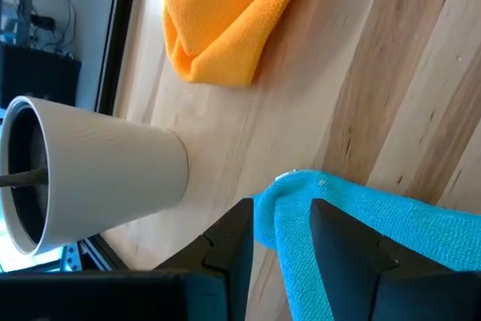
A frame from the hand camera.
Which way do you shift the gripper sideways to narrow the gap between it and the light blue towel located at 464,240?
right
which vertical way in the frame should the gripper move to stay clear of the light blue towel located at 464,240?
up
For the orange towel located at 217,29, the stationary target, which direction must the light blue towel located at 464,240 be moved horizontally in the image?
left
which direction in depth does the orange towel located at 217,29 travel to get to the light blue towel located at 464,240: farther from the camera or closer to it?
closer
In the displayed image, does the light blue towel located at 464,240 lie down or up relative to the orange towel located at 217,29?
down
